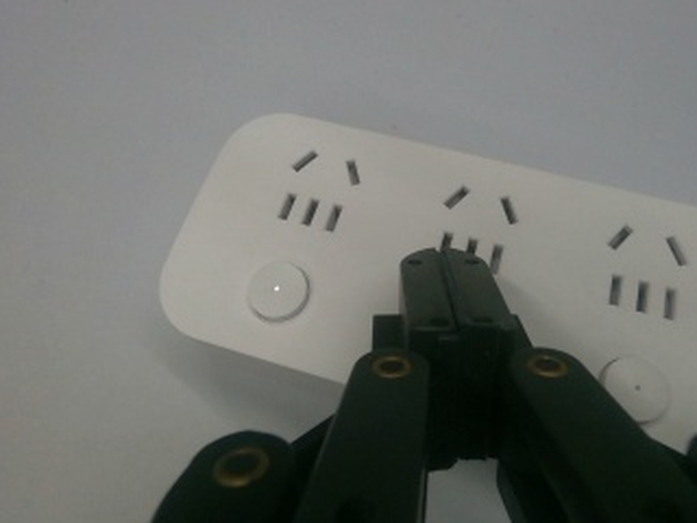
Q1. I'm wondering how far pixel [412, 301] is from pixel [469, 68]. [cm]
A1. 12.8 centimetres

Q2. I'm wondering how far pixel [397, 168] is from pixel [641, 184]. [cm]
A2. 8.8 centimetres

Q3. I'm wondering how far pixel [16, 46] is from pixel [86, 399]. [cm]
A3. 14.9 centimetres

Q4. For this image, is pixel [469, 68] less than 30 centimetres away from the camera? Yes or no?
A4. Yes

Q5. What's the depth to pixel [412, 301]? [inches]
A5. 3.1 inches

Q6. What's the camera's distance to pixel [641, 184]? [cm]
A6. 15.0 centimetres

